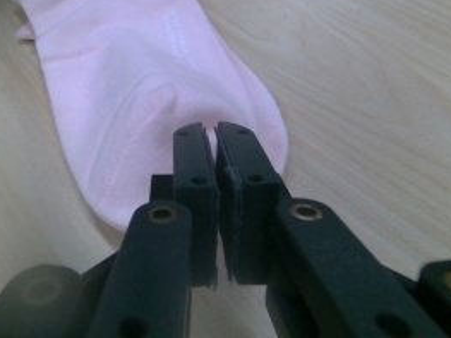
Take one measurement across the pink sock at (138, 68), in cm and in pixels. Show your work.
Real size ≈ 8.1 cm
Edges: (52, 103), (219, 37)
Size in the image = √((219 − 52)² + (103 − 37)²) = 180 px
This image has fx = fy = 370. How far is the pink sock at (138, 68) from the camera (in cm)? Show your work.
Distance = focal length × real size ÷ size in the image = 370 × 8.1 ÷ 180 = 16.6 cm
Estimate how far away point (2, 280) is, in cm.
12.5
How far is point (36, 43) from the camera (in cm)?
18.1
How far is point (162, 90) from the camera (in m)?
0.129
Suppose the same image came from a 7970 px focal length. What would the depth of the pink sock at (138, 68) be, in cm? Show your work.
Distance = focal length × real size ÷ size in the image = 7970 × 8.1 ÷ 180 = 358.6 cm
